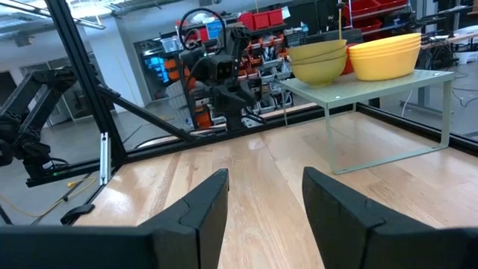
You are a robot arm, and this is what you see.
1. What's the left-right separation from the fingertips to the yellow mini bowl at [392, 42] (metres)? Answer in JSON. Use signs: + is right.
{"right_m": 0.236}
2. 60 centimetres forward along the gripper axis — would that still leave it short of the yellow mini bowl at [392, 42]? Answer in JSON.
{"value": false}
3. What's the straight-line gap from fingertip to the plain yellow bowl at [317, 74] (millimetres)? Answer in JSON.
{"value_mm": 421}
